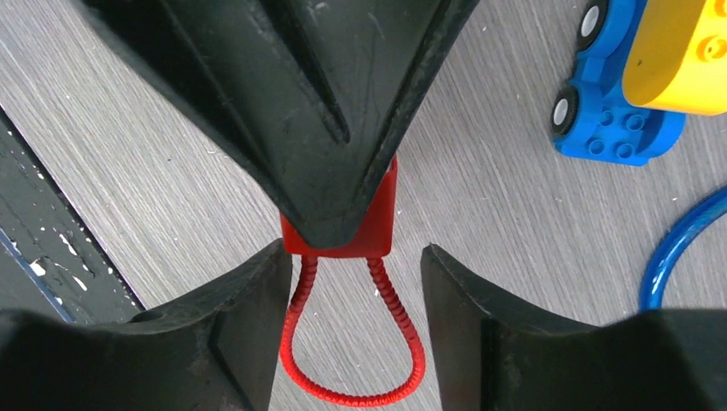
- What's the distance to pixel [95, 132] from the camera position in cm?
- approx. 25.3 centimeters
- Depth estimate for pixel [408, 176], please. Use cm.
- approx. 24.8 centimeters
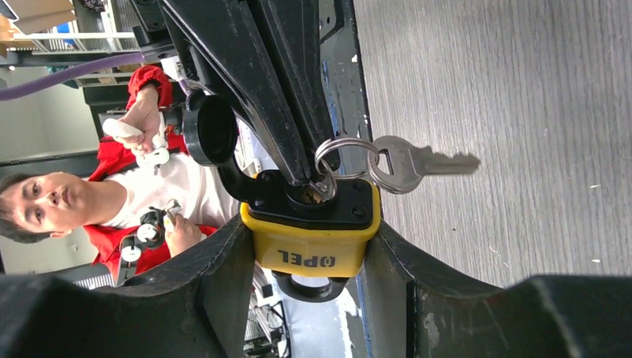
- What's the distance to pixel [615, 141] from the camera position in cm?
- approx. 14.0 centimeters
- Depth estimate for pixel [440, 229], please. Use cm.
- approx. 24.6 centimeters
